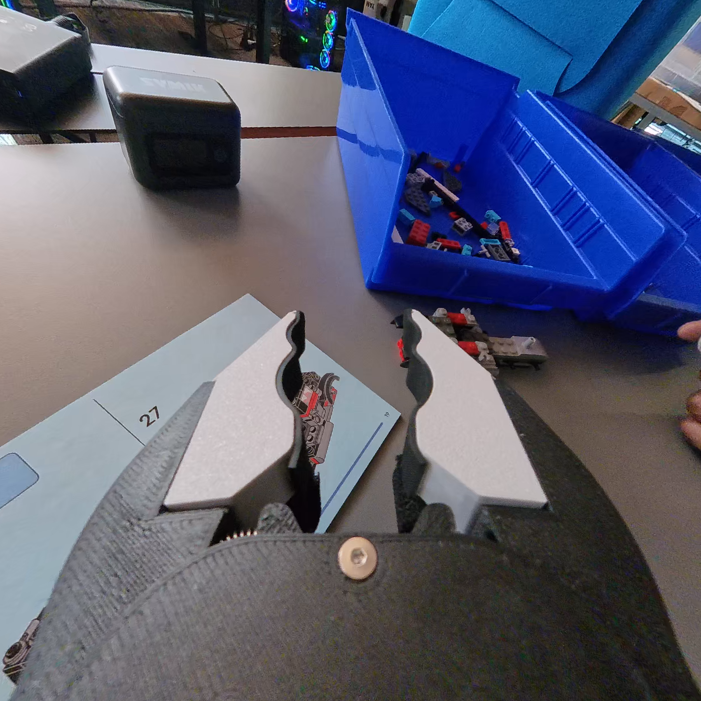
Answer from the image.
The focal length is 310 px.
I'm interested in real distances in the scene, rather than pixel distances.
The estimated distance from the point at (180, 297) to the point at (185, 13) is 399.1 cm.
The distance separating the point at (199, 643) and the point at (323, 164) is roughly 37.0 cm.
The point at (323, 164) sits 32.8 cm from the camera.
